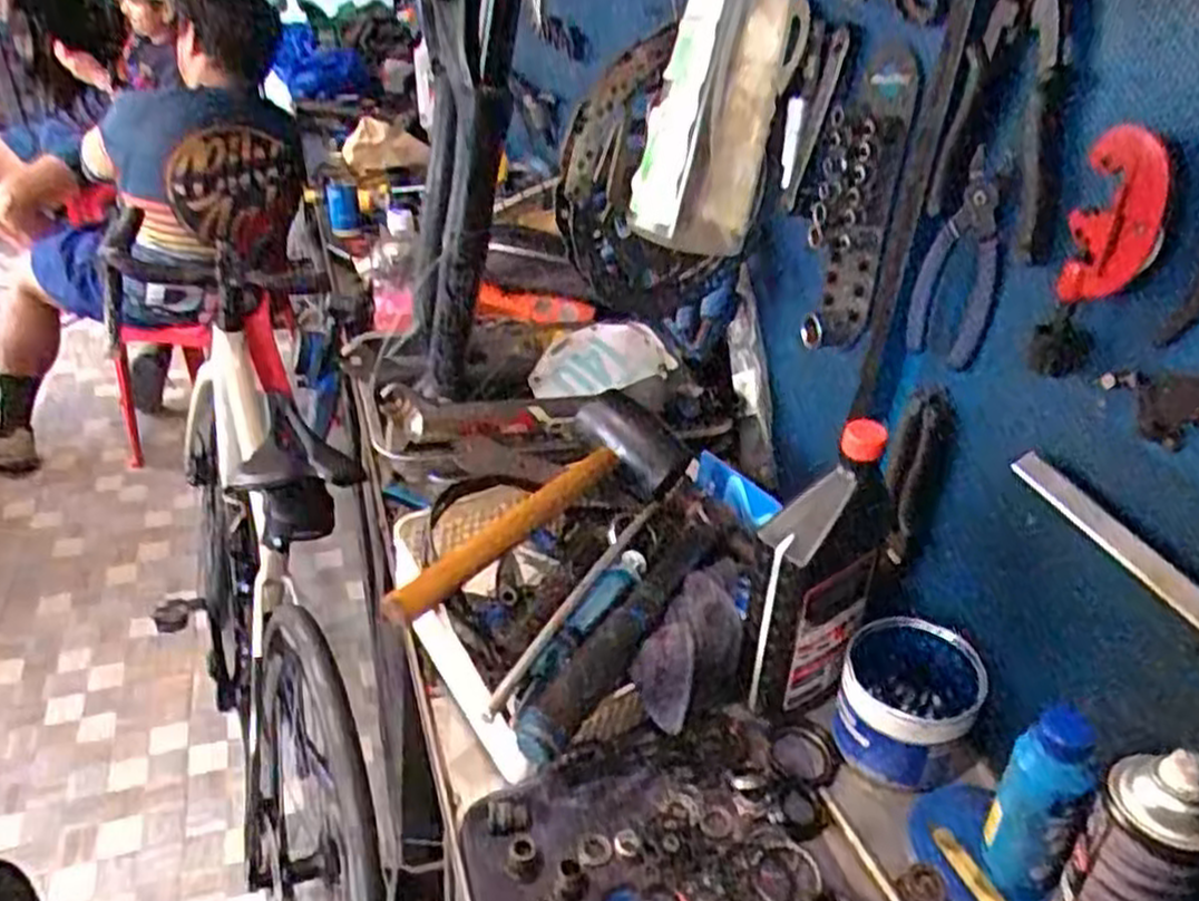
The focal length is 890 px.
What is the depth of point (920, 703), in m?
0.657
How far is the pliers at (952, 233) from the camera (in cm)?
65.9
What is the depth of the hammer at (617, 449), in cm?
78.5
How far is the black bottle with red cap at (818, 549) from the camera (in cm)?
69.3
